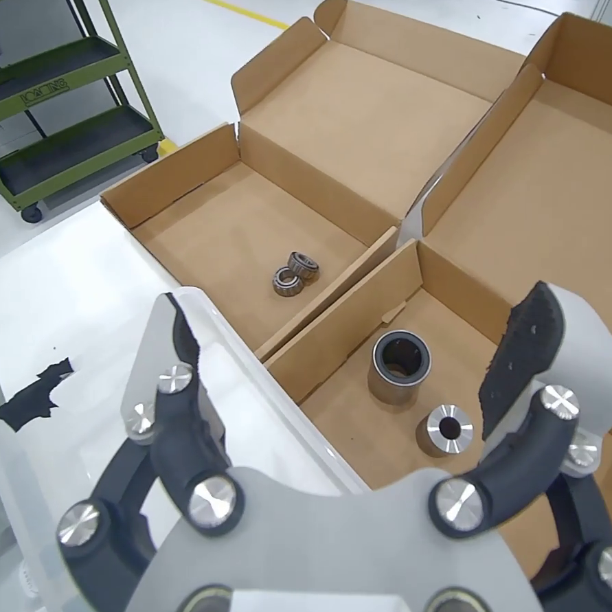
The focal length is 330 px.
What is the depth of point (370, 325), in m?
0.352
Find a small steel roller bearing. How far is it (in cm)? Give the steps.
Position in the image: (299, 264)
Edges: (289, 255), (316, 276)
Size in pixels = √((316 - 289)² + (276 - 255)²) = 34 px
True size ≈ 3.9 cm
Depth = focal length × true size / size in pixels = 330 × 3.9 / 34 = 37.9 cm
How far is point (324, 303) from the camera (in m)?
0.319
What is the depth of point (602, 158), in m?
0.284
